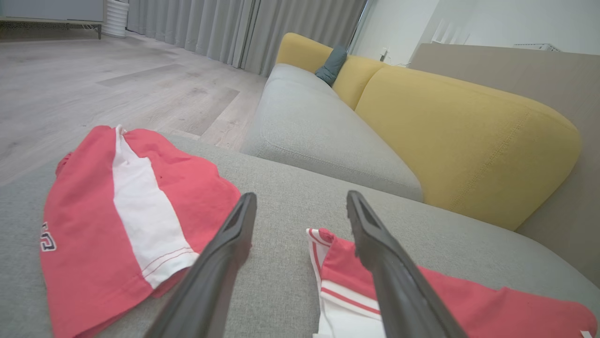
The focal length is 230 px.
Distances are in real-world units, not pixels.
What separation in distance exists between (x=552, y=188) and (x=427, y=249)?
0.647 m

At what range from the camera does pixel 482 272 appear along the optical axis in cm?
32.3

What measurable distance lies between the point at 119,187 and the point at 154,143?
0.091 metres

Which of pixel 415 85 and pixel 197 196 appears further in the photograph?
pixel 415 85

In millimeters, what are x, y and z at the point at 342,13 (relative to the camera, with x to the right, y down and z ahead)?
(604, -2328, 3154)

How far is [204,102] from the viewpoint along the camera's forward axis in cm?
165.1

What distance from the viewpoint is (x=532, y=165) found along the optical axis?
589mm

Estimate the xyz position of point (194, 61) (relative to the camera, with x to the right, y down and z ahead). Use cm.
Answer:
(-125.9, -141.9, 271.3)

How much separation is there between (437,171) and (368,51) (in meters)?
2.299

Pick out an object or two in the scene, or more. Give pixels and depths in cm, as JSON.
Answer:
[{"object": "yellow backrest", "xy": [468, 131], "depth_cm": 66.6}, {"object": "garment", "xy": [492, 310], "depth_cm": 25.0}]

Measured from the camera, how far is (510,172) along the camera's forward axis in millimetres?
600

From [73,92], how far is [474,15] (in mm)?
2531

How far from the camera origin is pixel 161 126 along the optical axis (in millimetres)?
1137

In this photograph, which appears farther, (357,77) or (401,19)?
(401,19)

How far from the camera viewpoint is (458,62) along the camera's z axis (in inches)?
47.61

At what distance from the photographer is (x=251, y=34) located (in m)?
3.195

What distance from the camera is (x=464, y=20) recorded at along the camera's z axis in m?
1.547

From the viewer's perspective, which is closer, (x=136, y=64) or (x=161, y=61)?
(x=136, y=64)
